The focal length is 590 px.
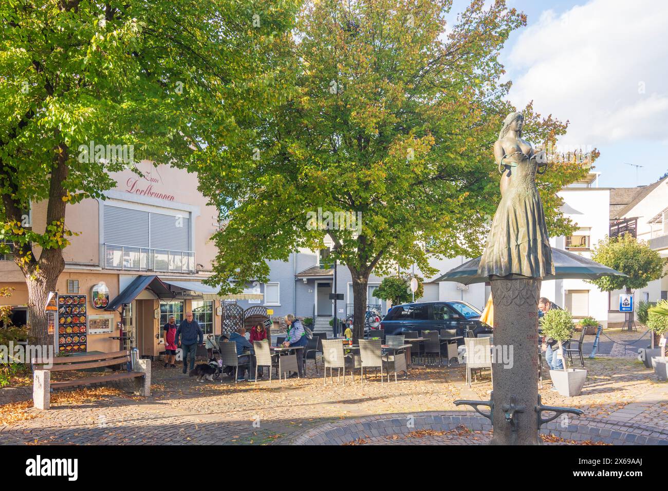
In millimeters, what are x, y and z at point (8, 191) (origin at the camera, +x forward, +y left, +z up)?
(12844, 7040, 1174)

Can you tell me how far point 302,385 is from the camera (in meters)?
13.7

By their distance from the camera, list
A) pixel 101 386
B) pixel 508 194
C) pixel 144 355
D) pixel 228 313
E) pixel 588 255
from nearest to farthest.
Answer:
pixel 508 194 → pixel 101 386 → pixel 144 355 → pixel 228 313 → pixel 588 255

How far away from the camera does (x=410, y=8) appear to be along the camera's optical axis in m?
16.4

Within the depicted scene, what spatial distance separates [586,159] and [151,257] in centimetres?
1551

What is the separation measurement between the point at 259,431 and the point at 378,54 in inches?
443

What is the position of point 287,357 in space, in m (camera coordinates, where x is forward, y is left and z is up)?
(14.86, 1.17, -2.81)

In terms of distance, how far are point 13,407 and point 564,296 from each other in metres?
34.9

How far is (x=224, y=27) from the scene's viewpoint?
13.7 m

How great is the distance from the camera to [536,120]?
17.0 metres

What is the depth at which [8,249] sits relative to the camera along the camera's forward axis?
12562 mm

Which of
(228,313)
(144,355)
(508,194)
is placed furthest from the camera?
(228,313)

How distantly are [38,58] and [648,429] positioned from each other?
12.2 m

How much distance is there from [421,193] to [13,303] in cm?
1268

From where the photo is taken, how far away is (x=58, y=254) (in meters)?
13.1

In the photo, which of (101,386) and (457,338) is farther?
(457,338)

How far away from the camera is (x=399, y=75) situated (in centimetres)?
1609

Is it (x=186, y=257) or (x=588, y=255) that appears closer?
(x=186, y=257)

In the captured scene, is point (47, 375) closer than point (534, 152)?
No

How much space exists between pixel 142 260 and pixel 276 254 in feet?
27.0

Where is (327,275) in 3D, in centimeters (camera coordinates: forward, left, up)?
(4188, 45, -212)

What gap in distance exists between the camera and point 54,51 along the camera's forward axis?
457 inches
